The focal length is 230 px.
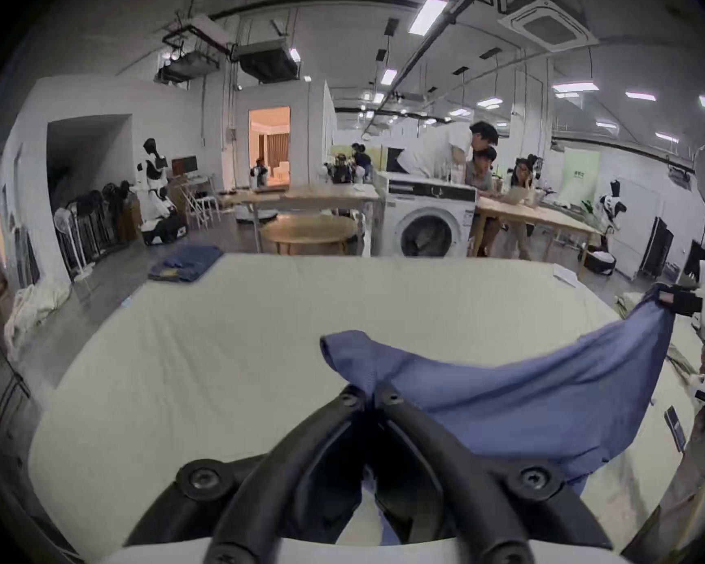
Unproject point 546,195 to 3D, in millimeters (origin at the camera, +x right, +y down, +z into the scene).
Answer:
(3606, -1635, 3113)

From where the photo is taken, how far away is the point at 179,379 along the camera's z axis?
1.192 feet

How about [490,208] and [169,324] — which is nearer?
[169,324]

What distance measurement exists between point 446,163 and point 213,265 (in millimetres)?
1682

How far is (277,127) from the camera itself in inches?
196.86

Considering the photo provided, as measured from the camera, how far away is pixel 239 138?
487.4 cm

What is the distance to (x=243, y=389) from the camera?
37.5 centimetres

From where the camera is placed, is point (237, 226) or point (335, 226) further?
point (237, 226)

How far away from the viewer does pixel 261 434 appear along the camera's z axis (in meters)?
0.30

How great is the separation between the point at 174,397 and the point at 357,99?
852.4 centimetres

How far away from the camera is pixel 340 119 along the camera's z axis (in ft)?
21.30

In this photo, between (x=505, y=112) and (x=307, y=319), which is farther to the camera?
(x=505, y=112)

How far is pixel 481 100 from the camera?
17.060ft

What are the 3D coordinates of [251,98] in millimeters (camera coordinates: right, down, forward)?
(-2650, -4678, 4358)

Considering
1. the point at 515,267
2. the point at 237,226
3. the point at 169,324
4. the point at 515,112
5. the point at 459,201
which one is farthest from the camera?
the point at 515,112

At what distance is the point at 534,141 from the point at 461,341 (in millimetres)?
7130

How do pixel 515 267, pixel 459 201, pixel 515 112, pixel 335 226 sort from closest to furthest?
pixel 515 267
pixel 459 201
pixel 335 226
pixel 515 112

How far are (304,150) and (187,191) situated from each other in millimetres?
3092

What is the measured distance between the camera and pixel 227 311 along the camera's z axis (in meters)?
0.57

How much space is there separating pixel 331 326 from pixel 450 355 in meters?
0.28

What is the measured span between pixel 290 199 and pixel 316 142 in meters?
4.98

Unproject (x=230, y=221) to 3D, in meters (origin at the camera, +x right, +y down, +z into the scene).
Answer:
(-2.114, -1.040, 3.570)

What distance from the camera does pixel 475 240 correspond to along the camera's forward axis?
4.859 ft
